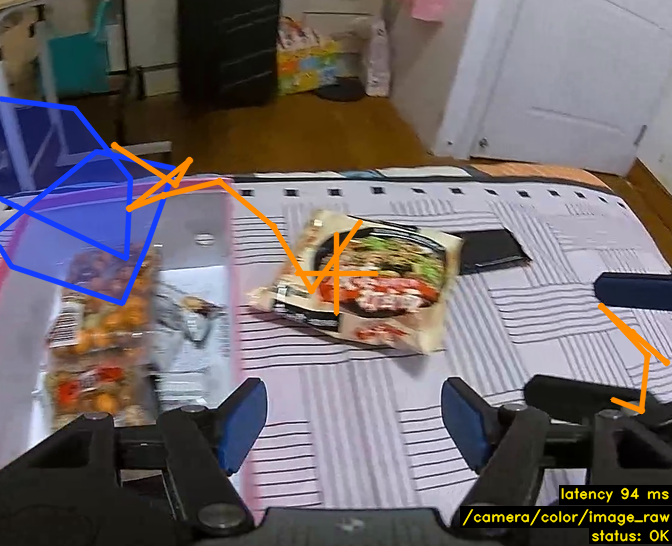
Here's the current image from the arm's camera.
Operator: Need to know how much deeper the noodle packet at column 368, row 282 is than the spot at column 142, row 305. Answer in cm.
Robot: By about 5.6 centimeters.
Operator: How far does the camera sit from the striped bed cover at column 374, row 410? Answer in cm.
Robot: Around 35.2 centimeters.
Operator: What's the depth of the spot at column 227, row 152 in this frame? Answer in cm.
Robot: Approximately 135.4 centimeters.
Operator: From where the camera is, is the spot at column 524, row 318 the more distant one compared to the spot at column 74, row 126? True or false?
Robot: false
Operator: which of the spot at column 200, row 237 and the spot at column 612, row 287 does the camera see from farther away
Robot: The spot at column 200, row 237, it's more distant.
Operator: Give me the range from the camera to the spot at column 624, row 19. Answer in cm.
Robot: About 109.9 centimeters.
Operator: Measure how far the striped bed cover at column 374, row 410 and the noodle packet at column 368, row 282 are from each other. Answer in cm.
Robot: Around 10.8 centimeters, point to point.
